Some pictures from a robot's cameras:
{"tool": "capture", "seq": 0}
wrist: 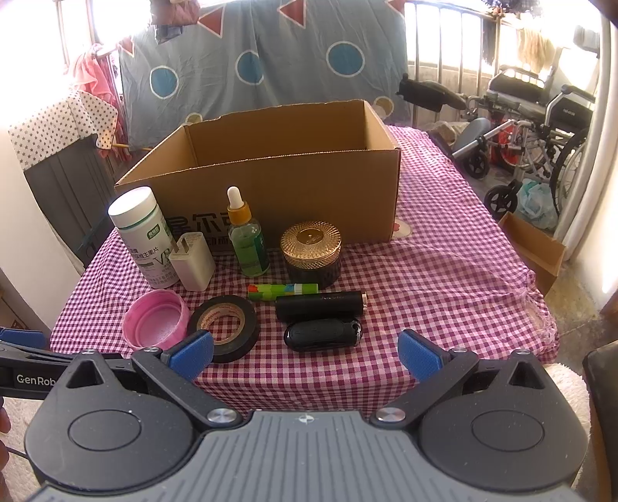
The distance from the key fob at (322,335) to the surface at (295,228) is 108 mm.
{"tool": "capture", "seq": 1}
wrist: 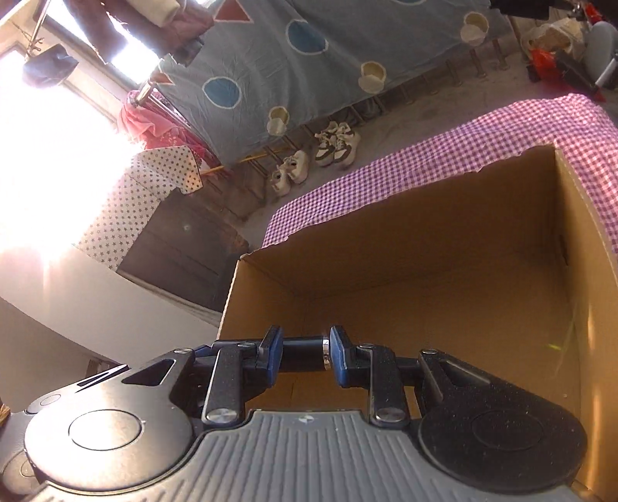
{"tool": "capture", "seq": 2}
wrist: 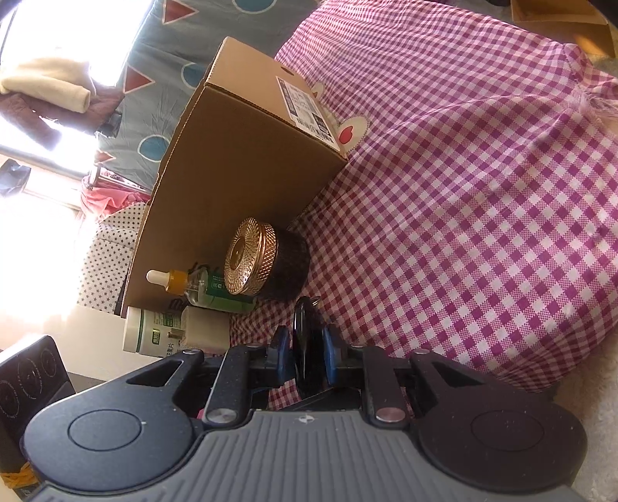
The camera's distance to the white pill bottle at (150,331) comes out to 264 mm.
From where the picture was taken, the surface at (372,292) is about 150 mm away.
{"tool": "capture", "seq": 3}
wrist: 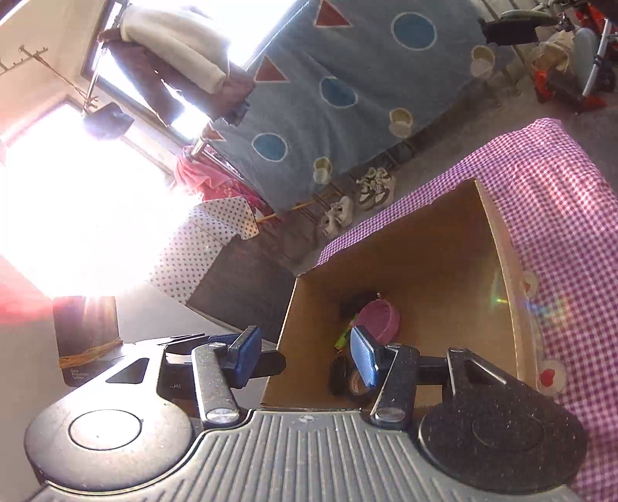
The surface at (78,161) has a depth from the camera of 1373 mm.
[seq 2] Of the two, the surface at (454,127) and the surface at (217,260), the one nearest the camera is the surface at (454,127).
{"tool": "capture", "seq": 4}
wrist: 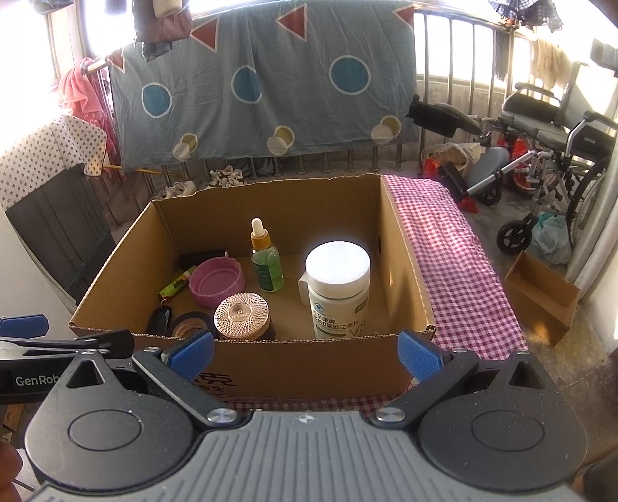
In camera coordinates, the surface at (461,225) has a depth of 398 mm.
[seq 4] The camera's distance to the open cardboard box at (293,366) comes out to 193 mm.
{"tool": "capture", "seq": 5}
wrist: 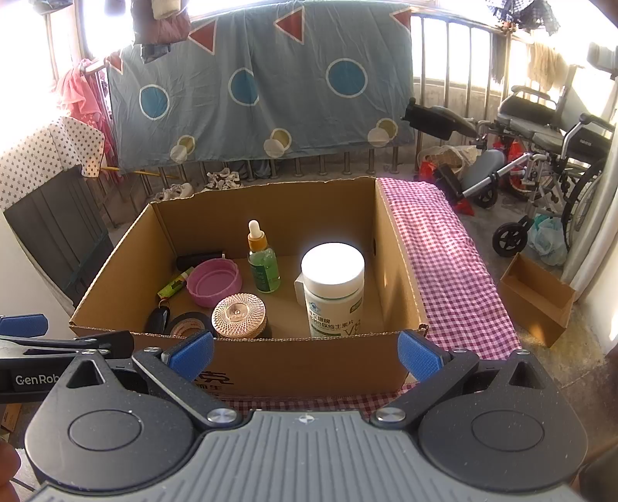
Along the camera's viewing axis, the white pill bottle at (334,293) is 214 mm out.
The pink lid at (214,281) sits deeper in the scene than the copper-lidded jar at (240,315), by 84 mm.
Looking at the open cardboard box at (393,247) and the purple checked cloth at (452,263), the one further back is the purple checked cloth.
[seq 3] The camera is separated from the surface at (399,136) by 1384 mm.
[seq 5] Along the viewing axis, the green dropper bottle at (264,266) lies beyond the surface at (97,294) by 80 mm.
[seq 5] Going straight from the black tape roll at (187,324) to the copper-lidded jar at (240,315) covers 84 mm.
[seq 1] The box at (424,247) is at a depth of 231 mm.
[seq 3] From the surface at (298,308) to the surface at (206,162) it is 1721 mm.
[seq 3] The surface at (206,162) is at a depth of 1813 mm.
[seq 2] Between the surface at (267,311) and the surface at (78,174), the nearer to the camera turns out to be the surface at (267,311).
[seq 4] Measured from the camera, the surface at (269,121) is 1377 mm away.
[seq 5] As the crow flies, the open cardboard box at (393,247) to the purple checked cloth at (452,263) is 167 mm.
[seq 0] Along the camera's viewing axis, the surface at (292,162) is 246 mm out.
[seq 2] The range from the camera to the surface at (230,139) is 161 mm.
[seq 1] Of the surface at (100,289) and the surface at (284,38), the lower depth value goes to the surface at (100,289).
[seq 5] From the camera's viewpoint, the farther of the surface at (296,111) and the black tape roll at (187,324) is the surface at (296,111).
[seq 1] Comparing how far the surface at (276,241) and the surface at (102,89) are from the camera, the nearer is the surface at (276,241).
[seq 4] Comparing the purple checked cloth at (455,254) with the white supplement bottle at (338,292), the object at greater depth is the purple checked cloth.
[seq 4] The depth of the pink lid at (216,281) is 347 mm.
